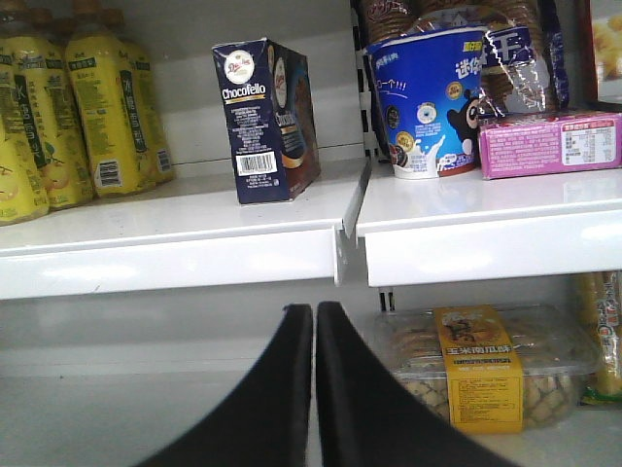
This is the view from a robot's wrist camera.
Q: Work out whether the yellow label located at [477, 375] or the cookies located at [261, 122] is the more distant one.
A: I'd go with the yellow label.
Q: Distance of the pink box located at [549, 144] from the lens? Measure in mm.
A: Roughly 322 mm from the viewpoint.
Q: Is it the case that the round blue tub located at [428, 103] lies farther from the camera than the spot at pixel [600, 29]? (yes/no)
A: no
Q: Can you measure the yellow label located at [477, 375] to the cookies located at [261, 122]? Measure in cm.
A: Straight line: 33.2 cm.
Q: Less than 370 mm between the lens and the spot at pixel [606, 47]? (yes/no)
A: no
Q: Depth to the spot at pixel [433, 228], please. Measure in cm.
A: Depth: 24.9 cm.
